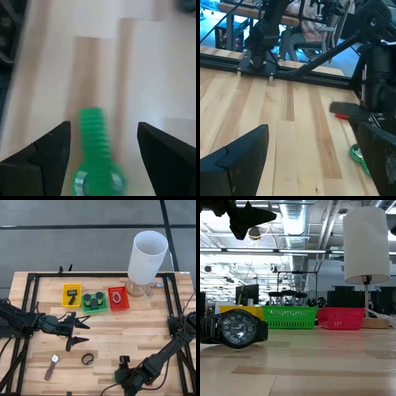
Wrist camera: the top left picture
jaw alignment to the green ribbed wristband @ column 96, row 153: Left: 0.4 centimeters, down: 3.1 centimeters
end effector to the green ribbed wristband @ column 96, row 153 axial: 1.6 centimeters
